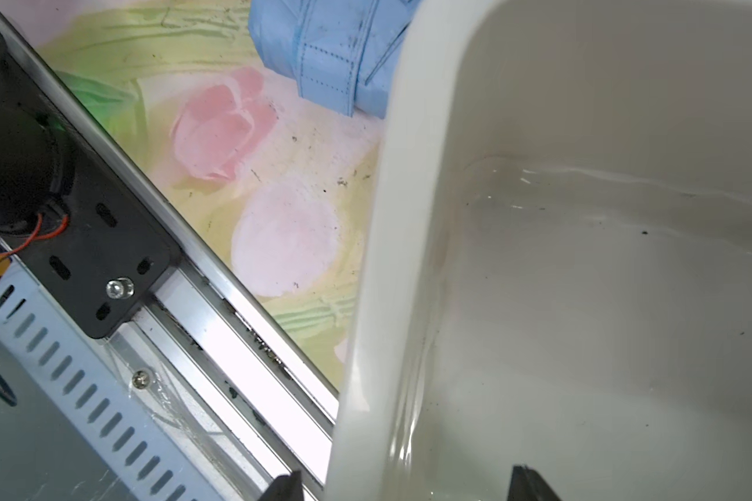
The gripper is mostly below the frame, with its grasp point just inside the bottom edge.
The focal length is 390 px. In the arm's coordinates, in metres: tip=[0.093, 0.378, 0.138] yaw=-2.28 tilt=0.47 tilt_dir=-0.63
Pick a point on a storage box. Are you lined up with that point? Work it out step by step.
Storage box: at (416, 171)
Where the gripper would land: (414, 369)
Error right in the image ≈ 0.003 m
Error up in the image ≈ 0.069 m
Image right, in the arm's axes = (cos(yaw), sin(yaw)) = (cos(-2.28), sin(-2.28)) = (-0.651, -0.759)
Image up, in the arm's axes = (-sin(yaw), cos(yaw)) = (0.759, -0.651)
Move = error right * image right + error up * image up = 0.003 * (-0.651, -0.759) + 0.069 * (0.759, -0.651) = (0.050, -0.047) m
New position = tip + move = (0.093, 0.378) + (0.050, -0.047) = (0.143, 0.331) m
Length of the move = sqrt(0.050^2 + (-0.047)^2) = 0.069 m
Lined up (within 0.02 m)? 0.069 >= 0.02, so no
